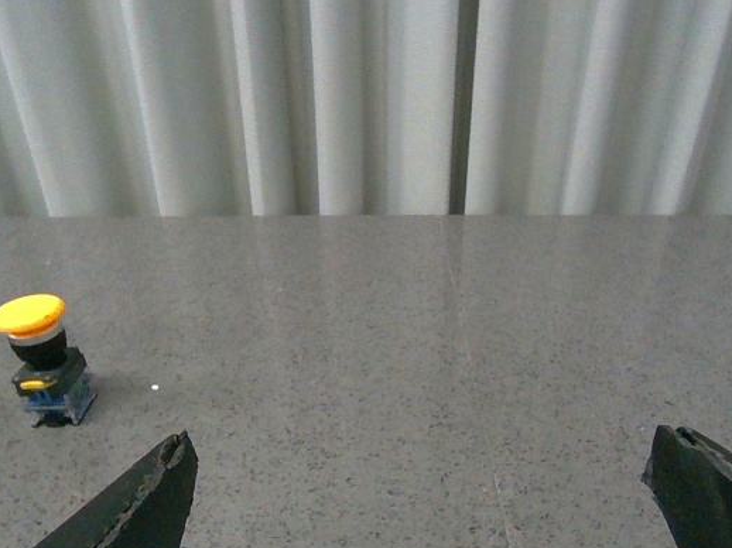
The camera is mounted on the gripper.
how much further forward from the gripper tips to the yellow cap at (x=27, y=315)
20.1 centimeters forward.
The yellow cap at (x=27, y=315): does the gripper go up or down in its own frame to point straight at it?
Move the gripper down.
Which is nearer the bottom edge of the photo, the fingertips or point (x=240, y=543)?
Point (x=240, y=543) is nearer the bottom of the photo than the fingertips.
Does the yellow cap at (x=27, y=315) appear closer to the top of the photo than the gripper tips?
Yes.
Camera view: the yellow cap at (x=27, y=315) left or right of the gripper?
From what I can see, left.
